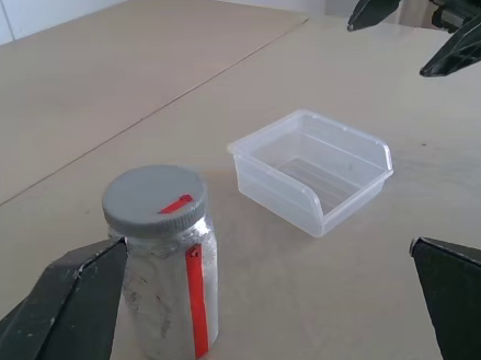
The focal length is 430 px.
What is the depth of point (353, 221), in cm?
34.0
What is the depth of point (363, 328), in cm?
26.4
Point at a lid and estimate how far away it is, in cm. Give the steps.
Position in the image: (156, 200)
Edges: (103, 201), (206, 201)
Size in pixels = 206 − 103 = 103 px
Physical size ≈ 4.6 cm
Depth = focal length × physical size / size in pixels = 430 × 4.6 / 103 = 19.2 cm
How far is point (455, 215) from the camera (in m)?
0.34
